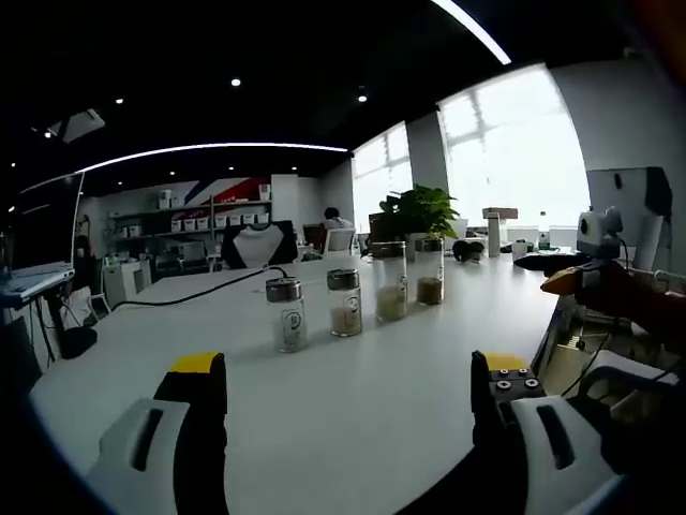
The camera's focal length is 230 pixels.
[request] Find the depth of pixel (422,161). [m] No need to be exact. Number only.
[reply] 2.8
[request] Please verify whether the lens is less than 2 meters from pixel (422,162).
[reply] no
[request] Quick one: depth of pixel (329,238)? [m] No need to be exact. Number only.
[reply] 2.7
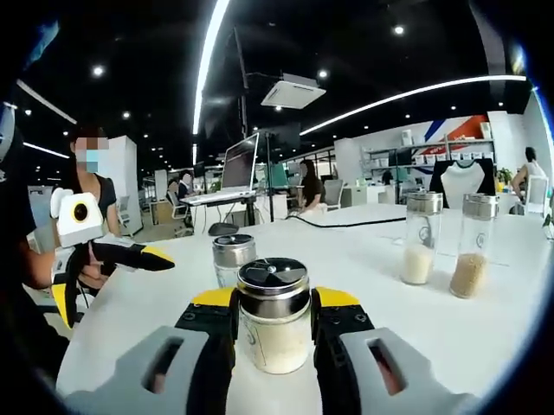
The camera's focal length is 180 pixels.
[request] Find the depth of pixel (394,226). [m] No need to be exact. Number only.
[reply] 0.5
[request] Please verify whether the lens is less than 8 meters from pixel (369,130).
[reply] yes
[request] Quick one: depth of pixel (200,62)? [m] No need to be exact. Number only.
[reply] 1.6
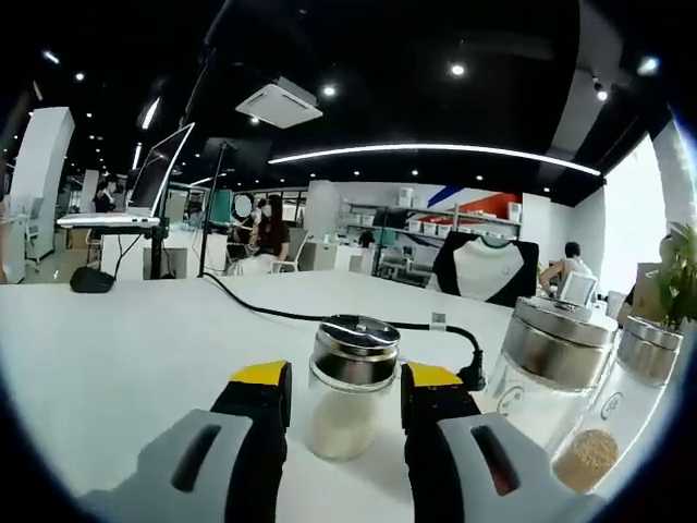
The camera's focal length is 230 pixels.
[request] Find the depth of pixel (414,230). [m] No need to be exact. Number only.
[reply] 4.8
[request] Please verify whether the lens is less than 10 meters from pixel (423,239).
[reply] yes
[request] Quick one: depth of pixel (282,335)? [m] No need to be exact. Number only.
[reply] 0.3
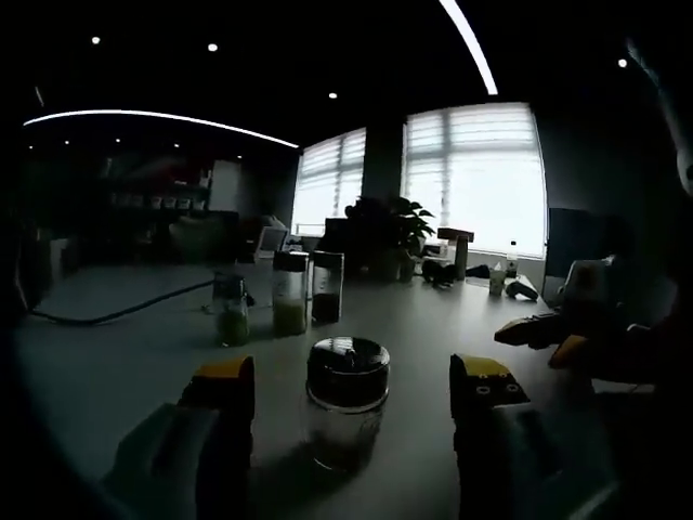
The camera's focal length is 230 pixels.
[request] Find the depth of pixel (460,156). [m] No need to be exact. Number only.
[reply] 2.2
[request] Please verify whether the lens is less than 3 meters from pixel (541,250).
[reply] yes
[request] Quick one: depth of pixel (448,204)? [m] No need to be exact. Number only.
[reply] 2.3
